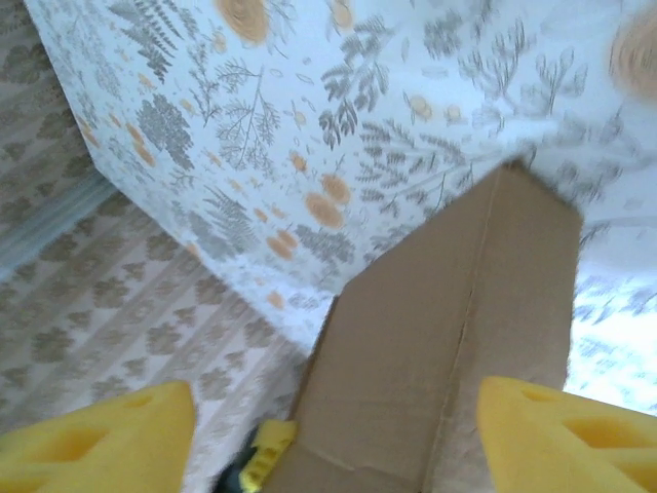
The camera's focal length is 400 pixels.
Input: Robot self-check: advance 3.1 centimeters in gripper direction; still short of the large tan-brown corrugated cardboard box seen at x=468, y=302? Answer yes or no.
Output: Yes.
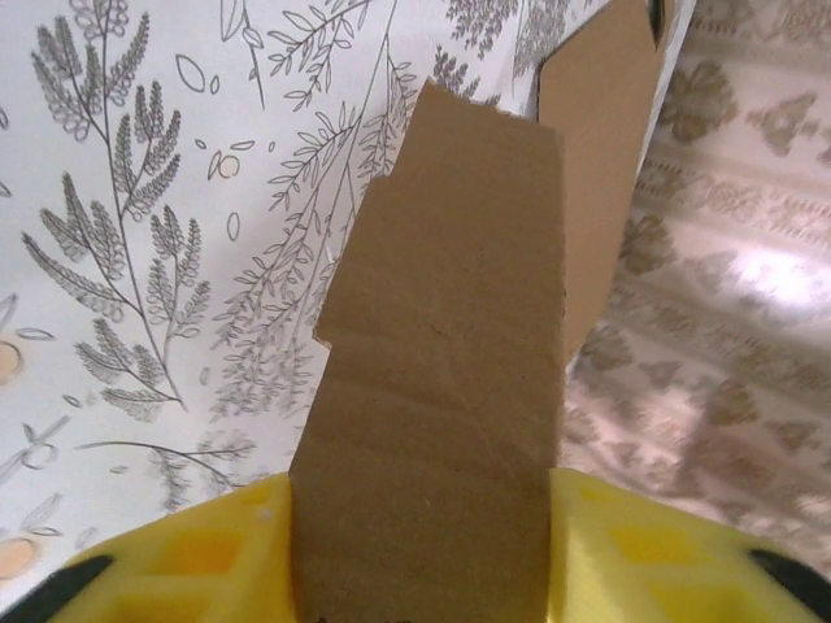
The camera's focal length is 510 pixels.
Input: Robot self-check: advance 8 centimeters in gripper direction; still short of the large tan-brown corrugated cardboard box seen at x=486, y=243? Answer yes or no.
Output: No.
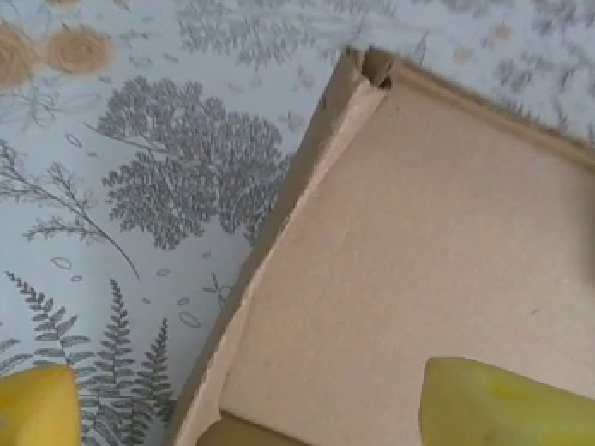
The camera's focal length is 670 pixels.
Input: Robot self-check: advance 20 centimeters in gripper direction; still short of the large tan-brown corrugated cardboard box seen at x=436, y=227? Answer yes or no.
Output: No.
